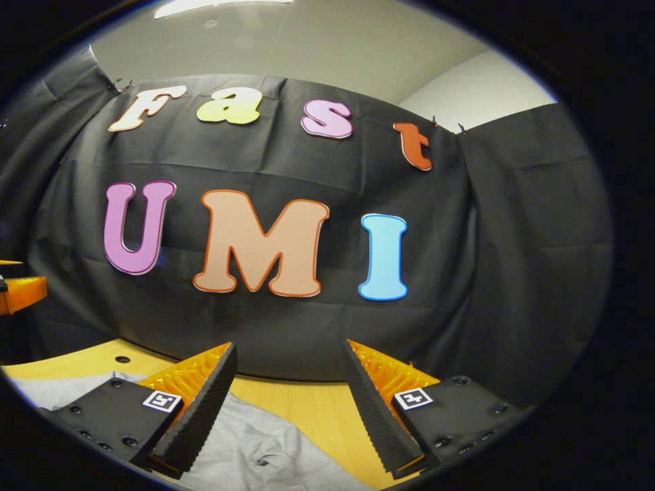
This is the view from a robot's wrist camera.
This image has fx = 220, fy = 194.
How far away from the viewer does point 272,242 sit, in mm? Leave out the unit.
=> 607
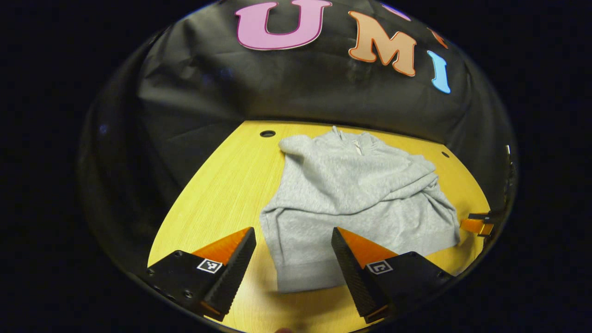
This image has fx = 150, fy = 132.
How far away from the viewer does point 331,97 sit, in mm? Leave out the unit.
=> 452
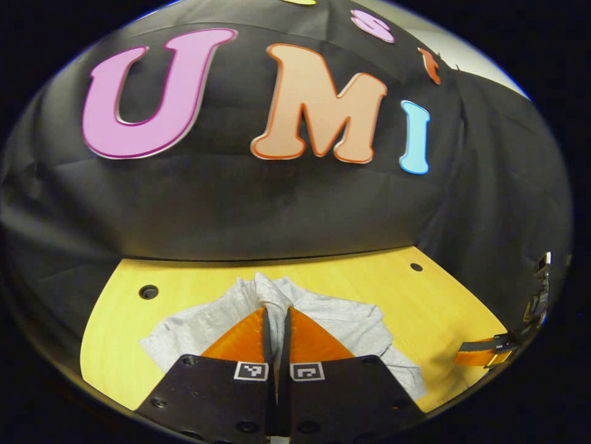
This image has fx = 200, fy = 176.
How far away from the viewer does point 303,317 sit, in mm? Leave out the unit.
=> 118
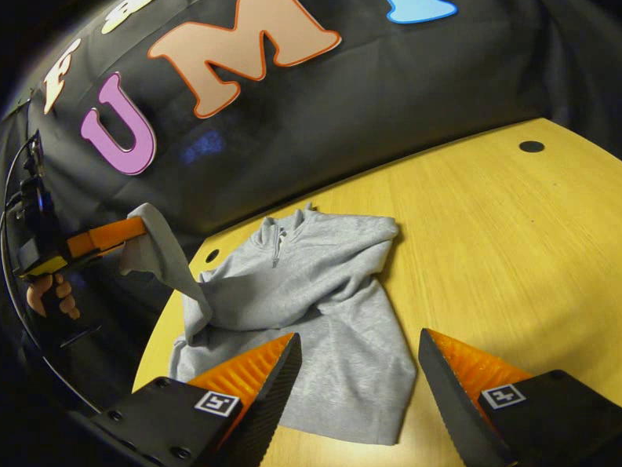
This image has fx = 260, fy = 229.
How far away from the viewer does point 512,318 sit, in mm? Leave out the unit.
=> 180
